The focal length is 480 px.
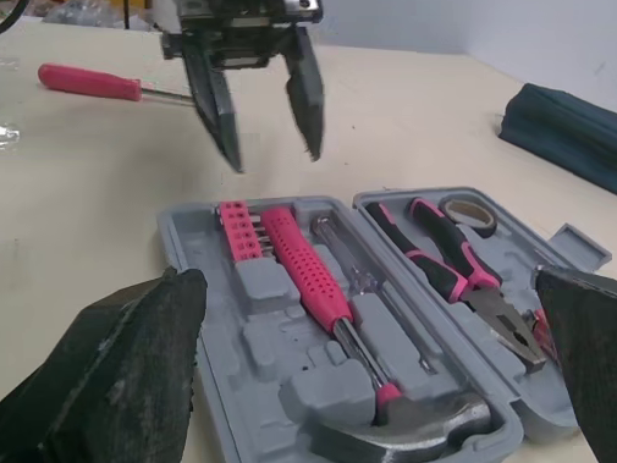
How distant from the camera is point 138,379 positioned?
0.07 metres

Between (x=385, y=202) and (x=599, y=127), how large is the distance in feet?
0.98

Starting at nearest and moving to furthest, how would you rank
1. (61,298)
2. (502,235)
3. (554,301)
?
(554,301) → (61,298) → (502,235)

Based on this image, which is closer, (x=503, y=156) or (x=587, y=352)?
(x=587, y=352)

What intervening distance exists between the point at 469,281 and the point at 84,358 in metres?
0.25

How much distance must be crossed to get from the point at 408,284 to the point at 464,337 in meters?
0.04

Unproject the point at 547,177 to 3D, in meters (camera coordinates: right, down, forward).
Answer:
(0.248, -0.056, 0.480)

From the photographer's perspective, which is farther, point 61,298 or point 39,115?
point 39,115

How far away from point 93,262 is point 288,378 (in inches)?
5.09

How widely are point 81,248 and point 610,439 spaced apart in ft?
0.87

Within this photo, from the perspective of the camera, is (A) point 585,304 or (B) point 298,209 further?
(B) point 298,209

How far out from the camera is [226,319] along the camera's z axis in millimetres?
231

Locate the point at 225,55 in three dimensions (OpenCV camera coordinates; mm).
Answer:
(-48, -102, 280)

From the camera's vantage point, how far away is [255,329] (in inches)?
8.71

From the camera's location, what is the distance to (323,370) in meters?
0.21

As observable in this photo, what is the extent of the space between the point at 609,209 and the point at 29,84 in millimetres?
556

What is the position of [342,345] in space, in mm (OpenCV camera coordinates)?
(16, 54, 227)

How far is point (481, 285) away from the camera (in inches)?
10.74

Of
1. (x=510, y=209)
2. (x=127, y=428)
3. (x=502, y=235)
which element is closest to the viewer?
(x=127, y=428)

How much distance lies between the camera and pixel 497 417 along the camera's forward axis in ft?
0.64

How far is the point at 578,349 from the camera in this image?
8.1 cm

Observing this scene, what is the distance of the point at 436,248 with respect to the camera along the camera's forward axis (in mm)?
311

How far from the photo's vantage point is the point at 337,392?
19.8 cm
